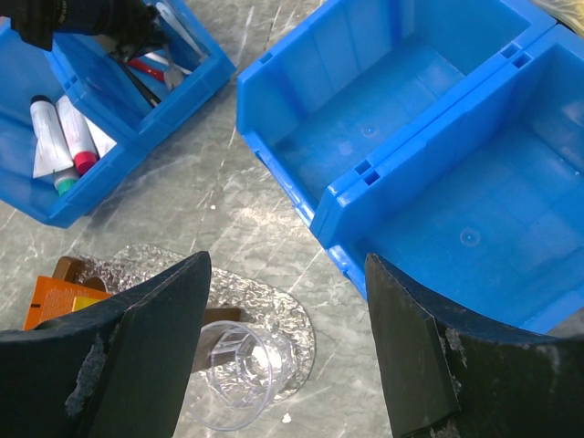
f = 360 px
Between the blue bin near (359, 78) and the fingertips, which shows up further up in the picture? the blue bin near (359, 78)
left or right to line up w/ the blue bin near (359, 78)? right
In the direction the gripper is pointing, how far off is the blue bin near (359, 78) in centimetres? 30.4
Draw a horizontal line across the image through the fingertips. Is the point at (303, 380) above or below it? below
